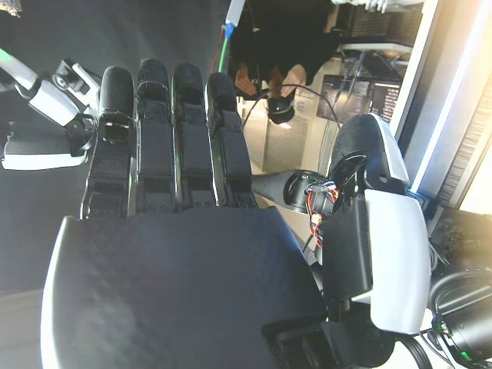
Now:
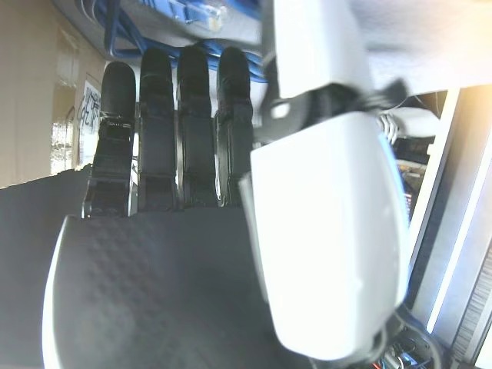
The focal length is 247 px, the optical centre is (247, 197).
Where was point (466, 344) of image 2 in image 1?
[452, 191]
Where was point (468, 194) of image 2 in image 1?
[468, 31]
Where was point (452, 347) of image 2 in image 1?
[437, 197]
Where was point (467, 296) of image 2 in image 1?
[458, 142]
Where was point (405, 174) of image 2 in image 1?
[394, 61]
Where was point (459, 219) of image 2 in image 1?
[455, 63]
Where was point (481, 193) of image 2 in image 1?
[483, 25]
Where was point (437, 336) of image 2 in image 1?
[423, 190]
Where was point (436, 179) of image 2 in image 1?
[432, 22]
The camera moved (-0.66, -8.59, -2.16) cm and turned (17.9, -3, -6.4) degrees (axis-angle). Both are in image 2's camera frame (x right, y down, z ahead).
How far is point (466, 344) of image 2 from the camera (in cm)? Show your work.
In image 1: (452, 191)
Lens distortion: too large to triangulate
Depth ≈ 33.9 cm
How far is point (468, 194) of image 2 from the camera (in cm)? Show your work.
In image 1: (468, 31)
Lens distortion: too large to triangulate
Depth ≈ 37.4 cm
